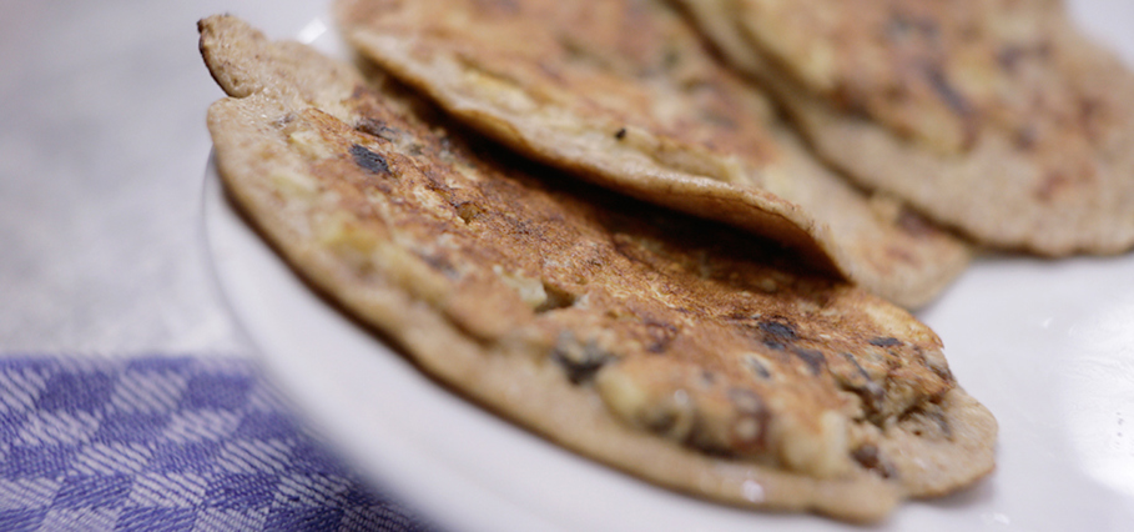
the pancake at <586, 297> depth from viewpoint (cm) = 12
